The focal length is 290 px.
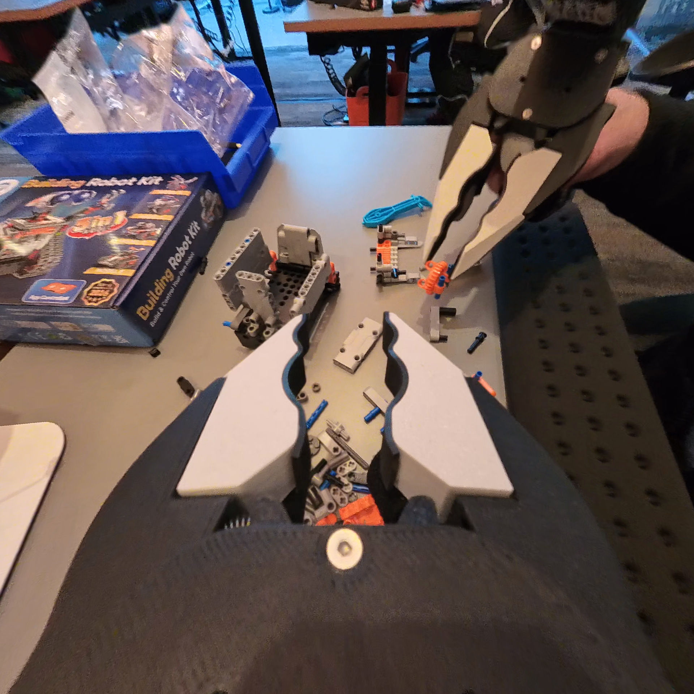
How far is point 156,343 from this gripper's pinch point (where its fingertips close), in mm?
248

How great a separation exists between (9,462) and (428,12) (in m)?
1.680

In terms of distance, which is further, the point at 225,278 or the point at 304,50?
the point at 304,50

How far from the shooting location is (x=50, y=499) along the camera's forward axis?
22.8 centimetres

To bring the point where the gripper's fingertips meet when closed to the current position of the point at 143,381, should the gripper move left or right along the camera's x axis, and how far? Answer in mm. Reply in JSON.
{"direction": "left", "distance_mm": 195}

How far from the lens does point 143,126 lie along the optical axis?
391mm

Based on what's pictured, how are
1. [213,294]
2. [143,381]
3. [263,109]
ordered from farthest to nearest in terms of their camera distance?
[263,109], [213,294], [143,381]

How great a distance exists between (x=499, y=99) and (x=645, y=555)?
30.3 centimetres

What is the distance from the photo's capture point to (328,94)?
241.5cm

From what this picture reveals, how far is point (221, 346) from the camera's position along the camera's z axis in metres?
0.294

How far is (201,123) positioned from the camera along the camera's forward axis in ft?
1.378

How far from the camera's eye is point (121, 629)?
0.134 ft

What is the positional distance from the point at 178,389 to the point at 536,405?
306 mm

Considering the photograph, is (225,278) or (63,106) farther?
(63,106)

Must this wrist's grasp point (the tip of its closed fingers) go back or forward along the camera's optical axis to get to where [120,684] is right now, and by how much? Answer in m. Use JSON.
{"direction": "back", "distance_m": 0.115}

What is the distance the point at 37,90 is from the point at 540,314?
3.173 metres

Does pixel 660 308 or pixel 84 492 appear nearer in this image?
pixel 84 492

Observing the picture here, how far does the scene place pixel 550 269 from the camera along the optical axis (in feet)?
0.946

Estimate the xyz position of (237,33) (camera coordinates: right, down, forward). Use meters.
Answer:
(-1.152, -3.288, 3.057)

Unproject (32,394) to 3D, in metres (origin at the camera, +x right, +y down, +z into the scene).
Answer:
(-0.302, 0.046, 0.280)

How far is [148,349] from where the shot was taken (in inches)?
11.77

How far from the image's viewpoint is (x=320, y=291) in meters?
0.272

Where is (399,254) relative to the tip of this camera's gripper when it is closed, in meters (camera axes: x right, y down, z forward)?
(0.062, -0.094, 0.193)

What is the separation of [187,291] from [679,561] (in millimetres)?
452

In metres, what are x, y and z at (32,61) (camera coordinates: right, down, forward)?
(-1.705, -1.544, 1.578)

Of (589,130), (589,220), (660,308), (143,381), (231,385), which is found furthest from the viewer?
(589,220)

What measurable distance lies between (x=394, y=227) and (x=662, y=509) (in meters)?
0.344
